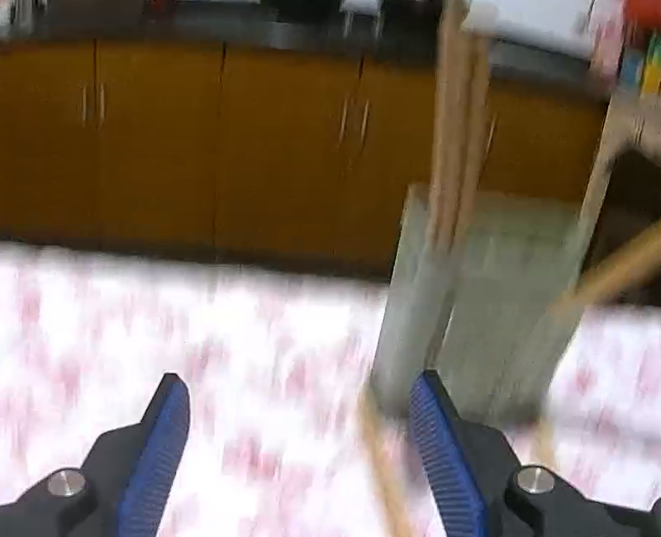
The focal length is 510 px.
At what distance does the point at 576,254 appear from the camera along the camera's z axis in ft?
1.064

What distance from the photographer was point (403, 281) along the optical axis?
1.005ft

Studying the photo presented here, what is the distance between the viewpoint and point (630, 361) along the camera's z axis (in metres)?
0.436

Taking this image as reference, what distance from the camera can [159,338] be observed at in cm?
38.0

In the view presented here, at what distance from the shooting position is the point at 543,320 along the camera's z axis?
0.974 feet

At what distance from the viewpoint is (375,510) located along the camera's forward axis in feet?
0.907

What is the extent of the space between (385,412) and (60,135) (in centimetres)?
141.8

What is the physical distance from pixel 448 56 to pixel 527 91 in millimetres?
1354

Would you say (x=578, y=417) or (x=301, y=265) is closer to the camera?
(x=578, y=417)

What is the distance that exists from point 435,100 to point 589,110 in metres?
0.508

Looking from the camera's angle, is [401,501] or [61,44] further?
[61,44]

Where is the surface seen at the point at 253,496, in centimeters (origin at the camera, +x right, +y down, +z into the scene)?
(-4.4, 13.3, 27.2)

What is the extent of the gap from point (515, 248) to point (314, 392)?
0.569 ft

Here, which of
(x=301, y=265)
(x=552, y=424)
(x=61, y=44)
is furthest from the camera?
(x=301, y=265)

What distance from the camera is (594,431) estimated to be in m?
0.351

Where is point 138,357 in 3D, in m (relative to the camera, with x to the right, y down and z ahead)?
(-0.143, 0.067, 0.357)

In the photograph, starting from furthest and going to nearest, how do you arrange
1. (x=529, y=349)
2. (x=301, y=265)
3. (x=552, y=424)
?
(x=301, y=265) > (x=552, y=424) > (x=529, y=349)

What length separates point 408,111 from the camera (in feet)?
4.538

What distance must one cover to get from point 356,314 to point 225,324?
114 mm

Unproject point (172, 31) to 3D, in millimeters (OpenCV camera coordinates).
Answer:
(-428, -651, 1238)

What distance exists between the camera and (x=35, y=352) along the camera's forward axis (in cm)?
33.6

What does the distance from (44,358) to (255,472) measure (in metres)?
0.184
